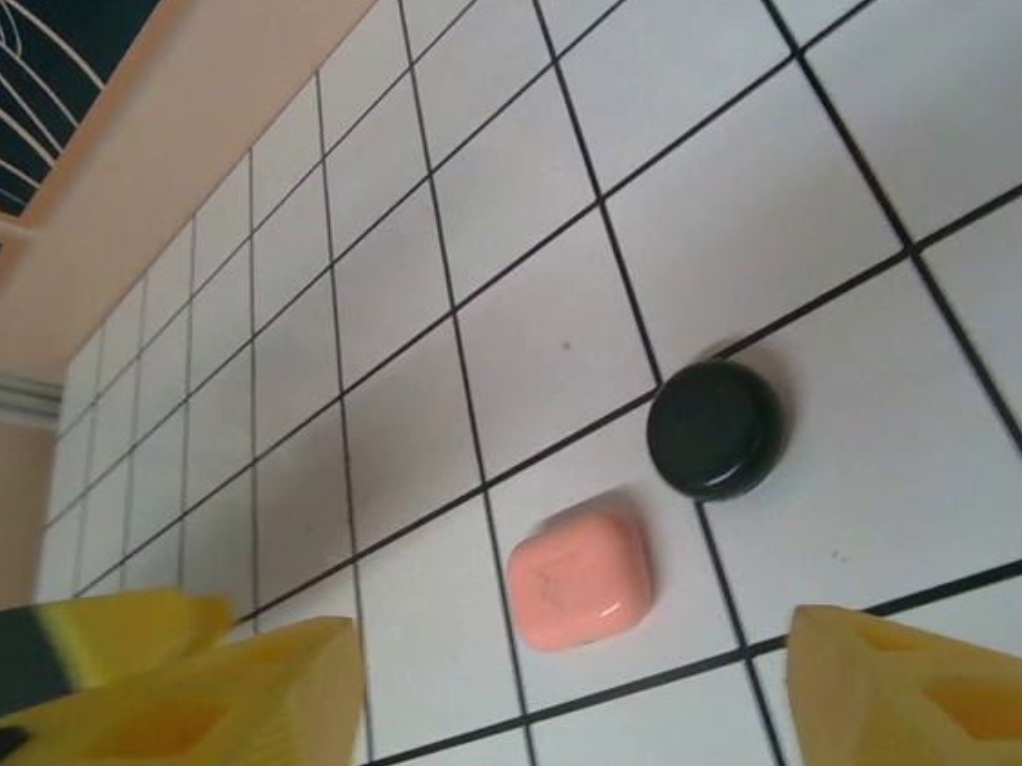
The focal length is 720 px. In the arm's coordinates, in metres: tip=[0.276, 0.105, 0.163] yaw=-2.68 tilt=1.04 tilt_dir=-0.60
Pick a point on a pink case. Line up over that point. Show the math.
Pink case: at (581, 578)
Where the gripper would land: (920, 662)
Offset right in the image ≈ -0.102 m
Offset up in the image ≈ 0.032 m
Image right, in the arm's axes = (cos(yaw), sin(yaw)) = (cos(-2.68), sin(-2.68)) = (-0.895, -0.445)
Image up, in the arm's axes = (-sin(yaw), cos(yaw)) = (0.445, -0.895)
Move = offset right × image right + offset up × image up = -0.102 × (-0.895, -0.445) + 0.032 × (0.445, -0.895) = (0.106, 0.017) m
Goal = tip + move = (0.276, 0.105) + (0.106, 0.017) = (0.382, 0.122) m
Distance to move = √(0.106² + 0.017²) = 0.107 m
Lined up already (within 0.02 m)? 0.107 ≥ 0.02, so no
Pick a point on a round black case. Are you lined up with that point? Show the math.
Round black case: at (717, 429)
Where the gripper would land: (920, 662)
Offset right in the image ≈ -0.042 m
Offset up in the image ≈ 0.073 m
Image right, in the arm's axes = (cos(yaw), sin(yaw)) = (cos(-2.68), sin(-2.68)) = (-0.895, -0.445)
Image up, in the arm's axes = (-sin(yaw), cos(yaw)) = (0.445, -0.895)
Move = offset right × image right + offset up × image up = -0.042 × (-0.895, -0.445) + 0.073 × (0.445, -0.895) = (0.070, -0.047) m
Goal = tip + move = (0.276, 0.105) + (0.070, -0.047) = (0.346, 0.058) m
Distance to move = √(0.070² + (-0.047)²) = 0.084 m
Lined up (within 0.02 m)? 0.084 ≥ 0.02, so no
